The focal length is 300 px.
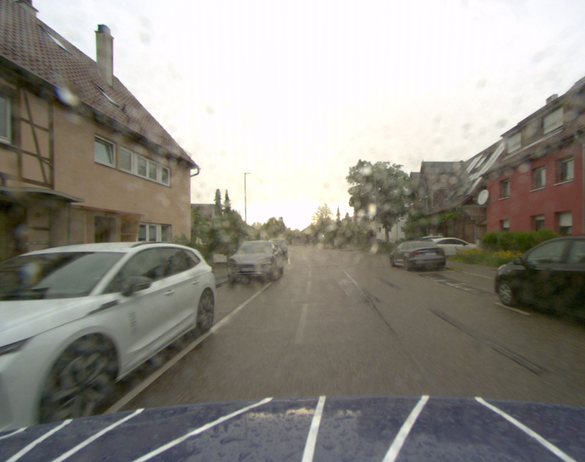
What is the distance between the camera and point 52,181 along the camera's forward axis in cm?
941

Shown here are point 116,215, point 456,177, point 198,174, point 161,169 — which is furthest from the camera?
point 456,177

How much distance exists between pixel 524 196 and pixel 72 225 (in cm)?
1964

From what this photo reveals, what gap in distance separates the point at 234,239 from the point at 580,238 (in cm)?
1889

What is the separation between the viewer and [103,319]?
10.2 feet

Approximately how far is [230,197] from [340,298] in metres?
70.4

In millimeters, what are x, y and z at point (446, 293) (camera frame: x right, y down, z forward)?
(4595, 1864, 8479)

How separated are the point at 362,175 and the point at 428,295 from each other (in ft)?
85.8

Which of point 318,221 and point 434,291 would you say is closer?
point 434,291

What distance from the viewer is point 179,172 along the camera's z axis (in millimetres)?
16218

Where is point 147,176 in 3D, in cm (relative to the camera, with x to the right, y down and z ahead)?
(-601, -227, 1374)

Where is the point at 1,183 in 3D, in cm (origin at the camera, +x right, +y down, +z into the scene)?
(-684, -109, 809)

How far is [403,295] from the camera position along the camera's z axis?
339 inches

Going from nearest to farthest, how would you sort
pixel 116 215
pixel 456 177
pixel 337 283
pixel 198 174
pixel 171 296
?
pixel 171 296 < pixel 116 215 < pixel 337 283 < pixel 198 174 < pixel 456 177

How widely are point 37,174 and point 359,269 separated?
13682 millimetres

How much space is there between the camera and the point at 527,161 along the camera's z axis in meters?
14.5

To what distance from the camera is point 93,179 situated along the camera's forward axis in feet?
35.6

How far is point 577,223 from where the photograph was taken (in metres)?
11.4

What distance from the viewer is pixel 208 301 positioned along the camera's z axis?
573 cm

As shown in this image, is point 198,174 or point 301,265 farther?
point 301,265

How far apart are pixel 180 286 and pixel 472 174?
29.2 meters

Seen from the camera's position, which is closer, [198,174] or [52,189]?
[52,189]

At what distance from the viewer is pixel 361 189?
33.2 m
